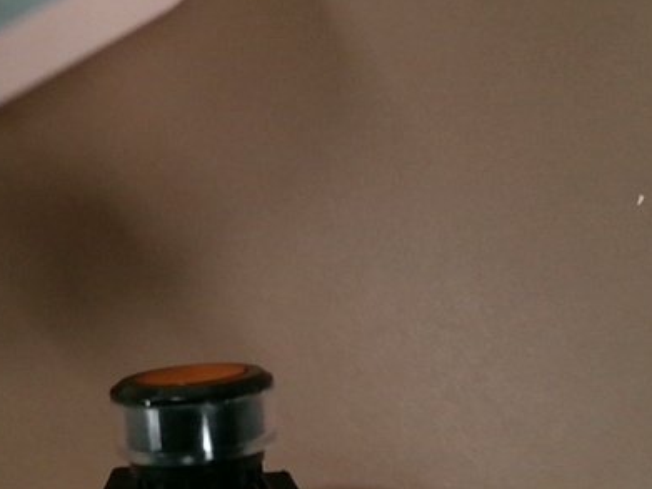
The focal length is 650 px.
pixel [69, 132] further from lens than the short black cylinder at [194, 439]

yes

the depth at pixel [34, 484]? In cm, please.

29.9 cm

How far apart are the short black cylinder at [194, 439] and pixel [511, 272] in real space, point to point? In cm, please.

23.9 cm

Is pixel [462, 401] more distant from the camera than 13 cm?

yes

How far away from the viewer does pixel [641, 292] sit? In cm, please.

33.5 cm

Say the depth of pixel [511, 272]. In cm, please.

32.7 cm

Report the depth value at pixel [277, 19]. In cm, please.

31.1 cm

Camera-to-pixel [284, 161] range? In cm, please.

31.3 cm

